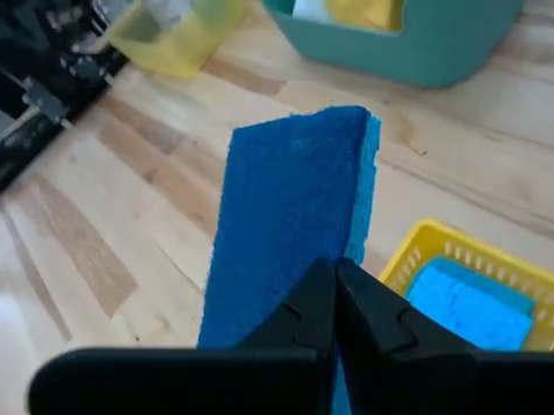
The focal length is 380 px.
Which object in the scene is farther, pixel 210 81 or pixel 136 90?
pixel 136 90

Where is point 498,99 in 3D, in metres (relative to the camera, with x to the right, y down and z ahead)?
(0.207, -0.101, 0.338)

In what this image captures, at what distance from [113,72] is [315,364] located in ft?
2.504

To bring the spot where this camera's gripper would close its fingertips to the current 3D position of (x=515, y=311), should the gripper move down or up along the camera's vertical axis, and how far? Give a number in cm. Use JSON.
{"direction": "down", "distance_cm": 3.9}

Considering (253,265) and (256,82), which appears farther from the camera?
(256,82)

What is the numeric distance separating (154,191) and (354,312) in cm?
44.1

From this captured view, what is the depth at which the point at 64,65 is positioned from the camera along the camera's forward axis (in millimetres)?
651

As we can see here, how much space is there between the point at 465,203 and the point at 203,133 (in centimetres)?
33.1

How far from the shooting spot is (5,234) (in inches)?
23.23

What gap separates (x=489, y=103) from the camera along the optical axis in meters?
0.339

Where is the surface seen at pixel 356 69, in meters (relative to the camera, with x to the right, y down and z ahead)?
(0.092, -0.160, 0.430)

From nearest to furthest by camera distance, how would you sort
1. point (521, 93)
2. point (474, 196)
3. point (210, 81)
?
point (474, 196) < point (521, 93) < point (210, 81)

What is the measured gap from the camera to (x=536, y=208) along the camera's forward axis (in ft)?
0.918

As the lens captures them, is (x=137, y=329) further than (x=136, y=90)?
No

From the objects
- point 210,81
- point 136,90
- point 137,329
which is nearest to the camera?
point 137,329

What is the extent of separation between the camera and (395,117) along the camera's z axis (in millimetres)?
378

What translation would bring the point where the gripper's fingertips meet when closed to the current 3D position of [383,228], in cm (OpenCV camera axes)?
(7.7, -0.1, 21.7)

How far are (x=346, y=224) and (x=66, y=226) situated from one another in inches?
20.62

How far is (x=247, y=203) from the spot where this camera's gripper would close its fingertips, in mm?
44

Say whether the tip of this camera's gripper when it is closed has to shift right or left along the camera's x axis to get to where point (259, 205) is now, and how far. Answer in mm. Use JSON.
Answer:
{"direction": "left", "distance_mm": 23}

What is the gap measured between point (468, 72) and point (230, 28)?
38.2 cm

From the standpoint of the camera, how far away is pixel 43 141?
66.9 cm

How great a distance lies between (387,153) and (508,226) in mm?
127

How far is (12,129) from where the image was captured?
761 mm

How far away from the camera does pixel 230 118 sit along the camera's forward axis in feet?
1.601

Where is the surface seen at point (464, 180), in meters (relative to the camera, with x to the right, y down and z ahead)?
(0.163, -0.024, 0.315)

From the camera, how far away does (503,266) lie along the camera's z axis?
21.7 cm
